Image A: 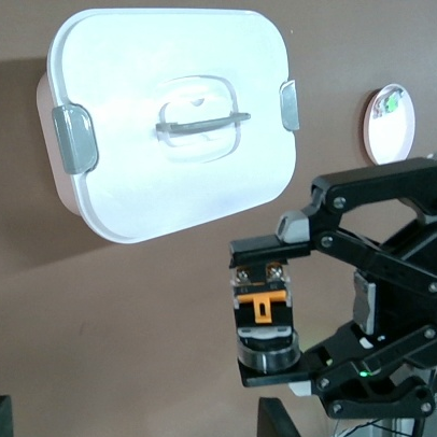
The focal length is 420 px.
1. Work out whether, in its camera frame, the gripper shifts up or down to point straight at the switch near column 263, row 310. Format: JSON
{"value": "up"}
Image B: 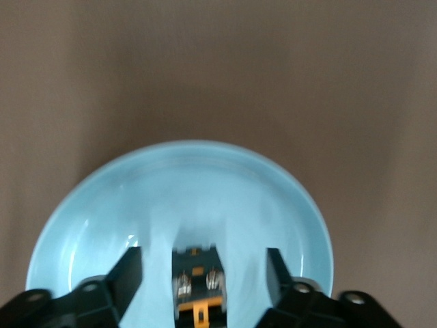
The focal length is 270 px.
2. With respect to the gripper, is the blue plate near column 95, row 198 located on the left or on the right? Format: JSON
{"value": "left"}
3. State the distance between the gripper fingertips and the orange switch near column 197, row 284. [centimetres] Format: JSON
{"value_cm": 1.9}
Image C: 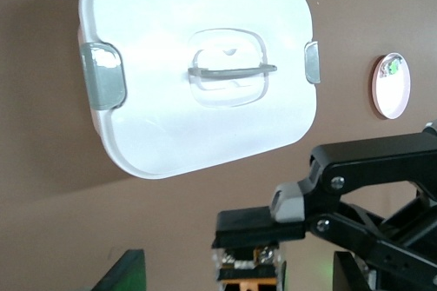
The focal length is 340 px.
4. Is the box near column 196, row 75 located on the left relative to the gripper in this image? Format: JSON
{"value": true}
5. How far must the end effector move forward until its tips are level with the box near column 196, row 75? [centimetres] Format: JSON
{"value_cm": 24.5}
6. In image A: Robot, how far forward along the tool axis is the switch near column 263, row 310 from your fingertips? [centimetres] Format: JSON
{"value_cm": 7.2}
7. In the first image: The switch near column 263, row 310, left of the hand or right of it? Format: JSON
{"value": "right"}
